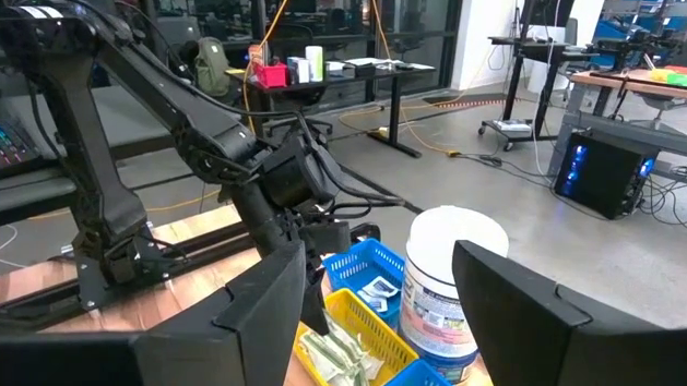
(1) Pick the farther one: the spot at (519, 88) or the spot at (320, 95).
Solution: the spot at (519, 88)
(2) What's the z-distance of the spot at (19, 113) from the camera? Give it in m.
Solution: 0.90 m
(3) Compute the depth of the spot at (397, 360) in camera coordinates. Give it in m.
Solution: 0.45 m
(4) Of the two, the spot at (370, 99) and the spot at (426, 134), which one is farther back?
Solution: the spot at (370, 99)
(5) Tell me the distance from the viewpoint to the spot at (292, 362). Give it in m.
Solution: 0.47 m
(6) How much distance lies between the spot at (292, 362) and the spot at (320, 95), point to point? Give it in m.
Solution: 3.01 m
